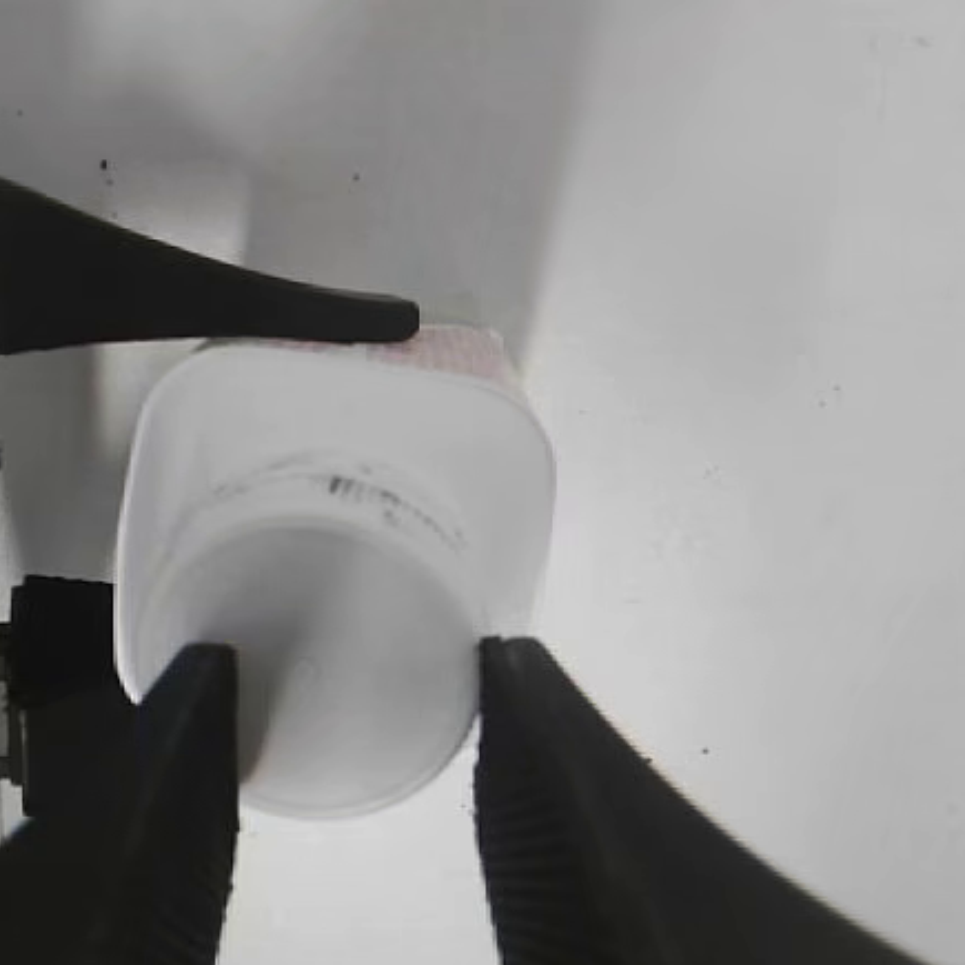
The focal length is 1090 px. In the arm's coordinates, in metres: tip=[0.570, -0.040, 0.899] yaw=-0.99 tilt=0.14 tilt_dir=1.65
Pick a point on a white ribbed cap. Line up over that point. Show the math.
White ribbed cap: at (349, 710)
Spot straight below the gripper: (360, 720)
Error right in the picture ≈ -0.001 m
Error up in the picture ≈ 0.002 m
Picture right, in the arm's axes = (cos(yaw), sin(yaw)) = (cos(-0.99), sin(-0.99)) = (0.549, -0.836)
Picture up, in the arm's axes = (-sin(yaw), cos(yaw)) = (0.836, 0.549)
Move = error right × picture right + error up × picture up = -0.001 × (0.549, -0.836) + 0.002 × (0.836, 0.549) = (0.001, 0.002) m
Goal = tip + move = (0.570, -0.040) + (0.001, 0.002) = (0.571, -0.038) m
Distance to move = √(0.001² + 0.002²) = 0.002 m
Lined up before the move (within 0.02 m)? 0.002 < 0.02, so yes
